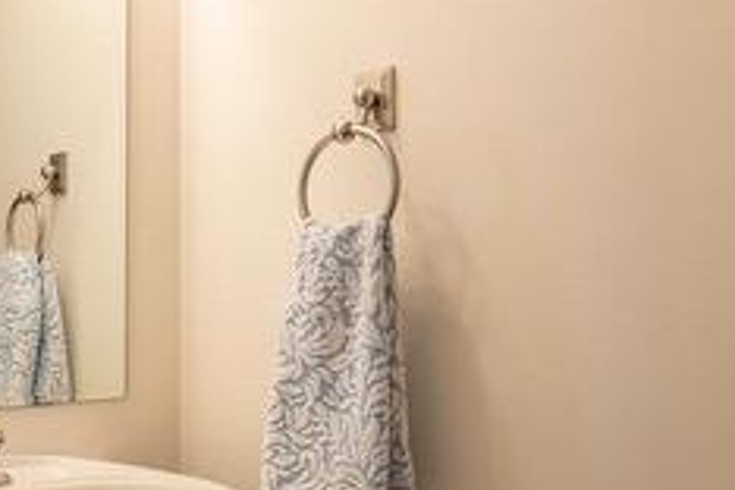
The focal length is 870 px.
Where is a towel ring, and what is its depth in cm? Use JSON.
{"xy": [343, 139], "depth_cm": 113.9}
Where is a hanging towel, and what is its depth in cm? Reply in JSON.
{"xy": [340, 381], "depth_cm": 107.9}
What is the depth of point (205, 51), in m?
1.343
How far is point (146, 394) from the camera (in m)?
1.328
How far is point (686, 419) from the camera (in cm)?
93.2
